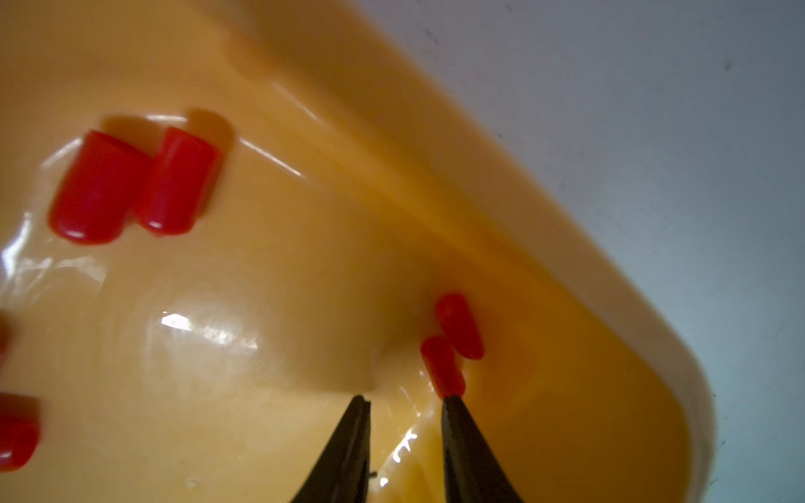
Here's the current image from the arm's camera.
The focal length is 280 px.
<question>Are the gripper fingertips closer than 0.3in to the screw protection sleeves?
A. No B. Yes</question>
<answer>A</answer>
